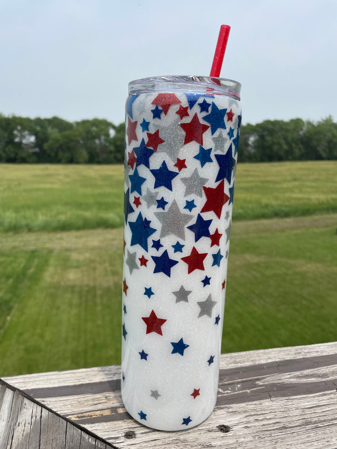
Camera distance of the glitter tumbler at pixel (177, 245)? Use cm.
That's 28.0 centimetres.
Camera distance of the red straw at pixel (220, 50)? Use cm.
That's 29.0 centimetres.
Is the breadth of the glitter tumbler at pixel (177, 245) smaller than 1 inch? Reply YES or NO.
NO
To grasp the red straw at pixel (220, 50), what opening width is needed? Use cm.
The red straw at pixel (220, 50): about 0.6 centimetres.
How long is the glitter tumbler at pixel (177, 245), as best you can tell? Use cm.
I make the glitter tumbler at pixel (177, 245) about 20.6 centimetres.
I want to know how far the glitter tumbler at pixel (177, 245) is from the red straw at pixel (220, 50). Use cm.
Around 11.9 centimetres, point to point.
